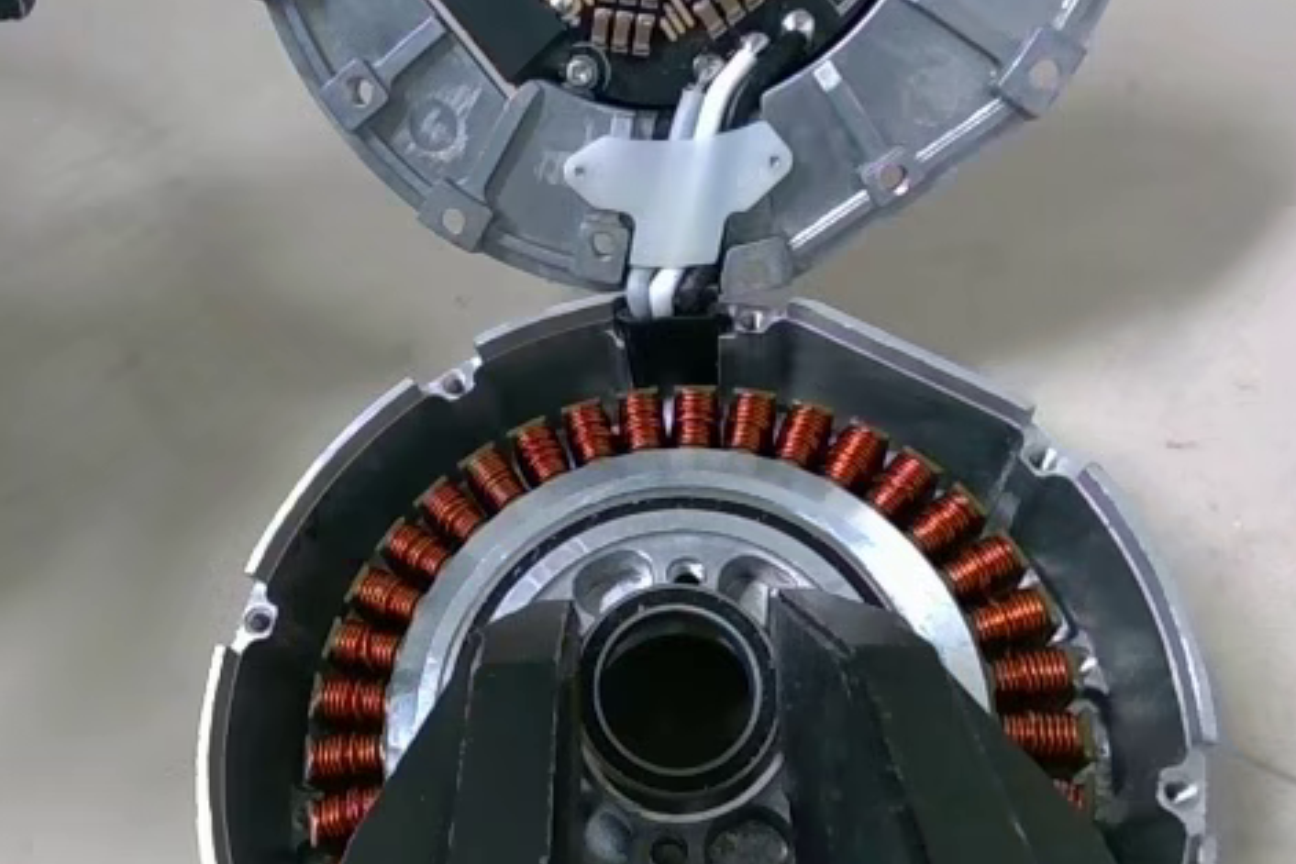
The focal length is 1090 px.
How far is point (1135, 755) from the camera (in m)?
0.108
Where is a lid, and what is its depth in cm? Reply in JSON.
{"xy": [656, 75], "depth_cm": 12.7}
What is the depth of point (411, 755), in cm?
7.5
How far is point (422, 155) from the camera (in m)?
0.130
